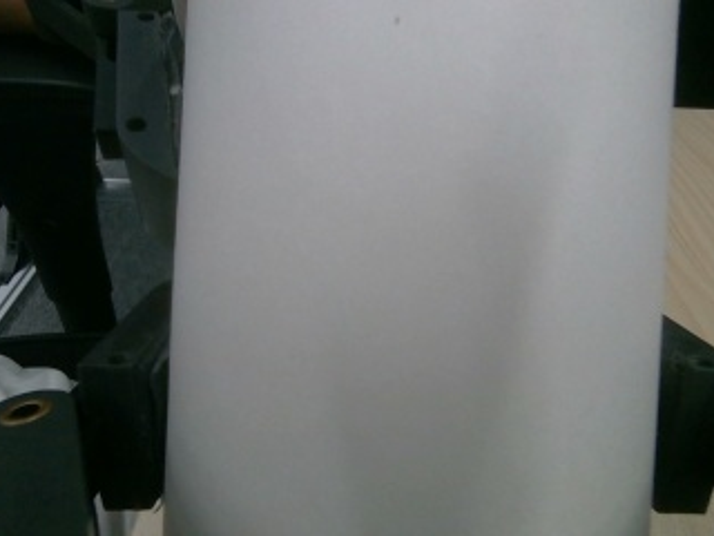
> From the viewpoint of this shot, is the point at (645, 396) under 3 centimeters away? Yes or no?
no
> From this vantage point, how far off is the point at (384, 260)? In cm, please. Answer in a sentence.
The distance between the lens and the point at (384, 260) is 5.3 centimeters.
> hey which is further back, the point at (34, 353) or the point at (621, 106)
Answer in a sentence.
As for the point at (34, 353) and the point at (621, 106), the farther away is the point at (34, 353).
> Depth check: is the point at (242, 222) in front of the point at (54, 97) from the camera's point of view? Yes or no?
yes
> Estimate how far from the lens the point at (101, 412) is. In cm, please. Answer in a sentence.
The photo places the point at (101, 412) at a depth of 6.4 centimeters.
